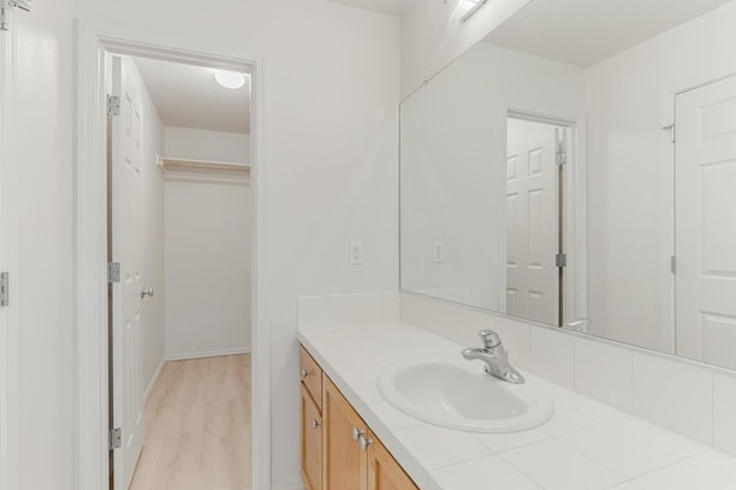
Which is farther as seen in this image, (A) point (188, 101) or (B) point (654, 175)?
(A) point (188, 101)

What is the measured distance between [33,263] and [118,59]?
1056 mm

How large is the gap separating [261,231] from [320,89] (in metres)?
0.74

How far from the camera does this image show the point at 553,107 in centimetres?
113

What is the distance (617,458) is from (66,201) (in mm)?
1816

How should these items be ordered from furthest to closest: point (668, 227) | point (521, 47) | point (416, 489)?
point (521, 47), point (668, 227), point (416, 489)

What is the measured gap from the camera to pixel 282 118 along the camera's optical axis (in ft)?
5.65

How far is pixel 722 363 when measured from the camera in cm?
74

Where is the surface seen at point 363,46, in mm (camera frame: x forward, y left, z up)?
(1878, 22, 1011)

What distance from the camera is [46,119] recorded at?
120 cm

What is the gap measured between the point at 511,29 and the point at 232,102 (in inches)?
102

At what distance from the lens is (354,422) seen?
1.03m

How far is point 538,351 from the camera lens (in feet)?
3.79

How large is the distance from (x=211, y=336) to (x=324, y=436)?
3008mm

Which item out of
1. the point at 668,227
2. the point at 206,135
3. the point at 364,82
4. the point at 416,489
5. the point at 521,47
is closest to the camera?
the point at 416,489

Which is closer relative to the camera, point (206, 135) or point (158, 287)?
point (158, 287)

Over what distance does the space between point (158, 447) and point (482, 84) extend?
8.43ft

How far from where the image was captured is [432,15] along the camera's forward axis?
1.69 meters

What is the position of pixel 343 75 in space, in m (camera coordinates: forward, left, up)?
(1.83, 0.12, 0.84)

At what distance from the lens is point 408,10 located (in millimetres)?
1873

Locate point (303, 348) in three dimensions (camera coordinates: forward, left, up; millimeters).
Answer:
(1662, 288, -464)

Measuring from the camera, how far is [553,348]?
3.60 ft

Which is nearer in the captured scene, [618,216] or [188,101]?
[618,216]
